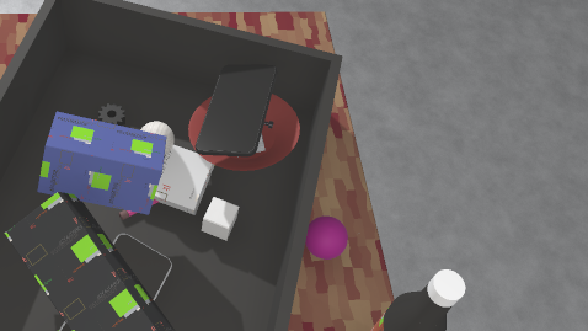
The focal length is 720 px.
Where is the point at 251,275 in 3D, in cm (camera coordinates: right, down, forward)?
(-5.3, 13.5, 90.3)

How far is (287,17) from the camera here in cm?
114.4

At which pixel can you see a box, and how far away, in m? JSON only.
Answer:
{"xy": [97, 295], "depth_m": 0.743}

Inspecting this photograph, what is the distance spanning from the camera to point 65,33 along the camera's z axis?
39.61 inches

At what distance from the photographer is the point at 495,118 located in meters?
1.992

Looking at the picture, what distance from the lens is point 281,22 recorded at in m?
1.137

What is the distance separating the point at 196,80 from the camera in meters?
1.040

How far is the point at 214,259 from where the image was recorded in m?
0.905

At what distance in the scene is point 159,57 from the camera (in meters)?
1.011

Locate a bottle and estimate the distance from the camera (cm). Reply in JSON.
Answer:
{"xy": [409, 330], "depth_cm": 73.9}

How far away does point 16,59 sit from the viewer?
86.7 centimetres

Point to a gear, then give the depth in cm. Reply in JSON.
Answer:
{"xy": [112, 115], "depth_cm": 98.0}

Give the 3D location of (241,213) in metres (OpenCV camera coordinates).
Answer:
(-0.069, 0.062, 0.945)
